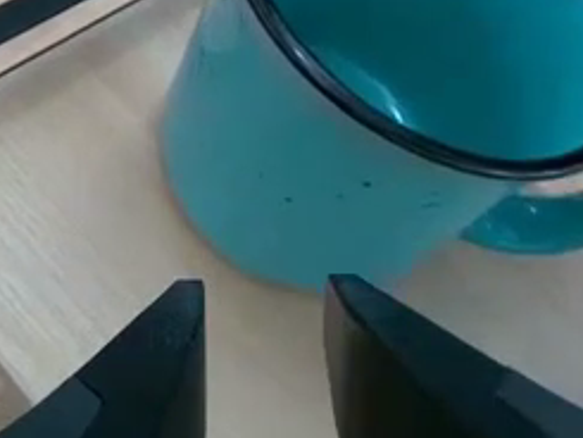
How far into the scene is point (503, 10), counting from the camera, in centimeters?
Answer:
23cm, roughly.
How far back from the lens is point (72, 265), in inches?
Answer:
Roughly 9in from the viewpoint.
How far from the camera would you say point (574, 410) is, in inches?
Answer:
That's 3in.
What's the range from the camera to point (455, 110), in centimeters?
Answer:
Roughly 24cm.
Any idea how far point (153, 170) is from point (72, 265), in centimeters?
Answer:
approx 4cm
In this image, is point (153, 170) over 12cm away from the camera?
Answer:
yes
